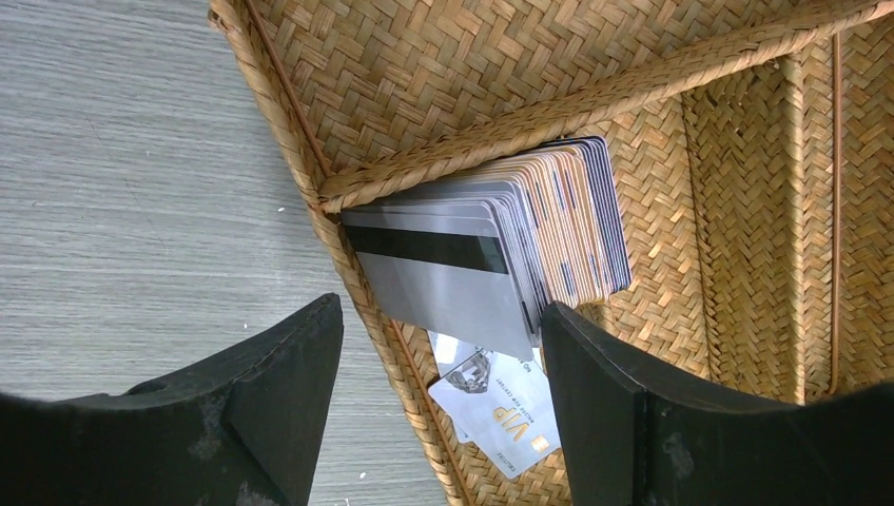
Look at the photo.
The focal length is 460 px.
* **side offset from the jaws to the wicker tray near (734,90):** right by 11.9 centimetres
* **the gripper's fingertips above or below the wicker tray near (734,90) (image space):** below
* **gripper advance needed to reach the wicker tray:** 8.7 centimetres
